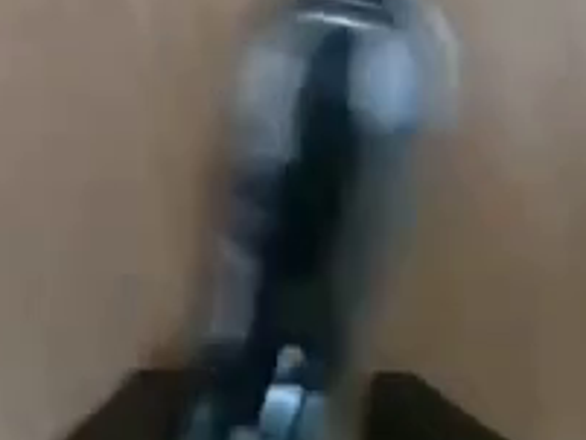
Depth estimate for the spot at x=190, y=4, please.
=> 64 mm
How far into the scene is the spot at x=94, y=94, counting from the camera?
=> 65 mm
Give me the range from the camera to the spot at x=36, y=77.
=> 65 mm
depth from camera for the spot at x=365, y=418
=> 82 mm
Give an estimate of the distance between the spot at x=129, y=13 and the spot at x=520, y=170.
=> 29 mm
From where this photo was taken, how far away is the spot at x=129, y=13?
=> 64 mm
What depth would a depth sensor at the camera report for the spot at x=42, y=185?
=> 67 mm
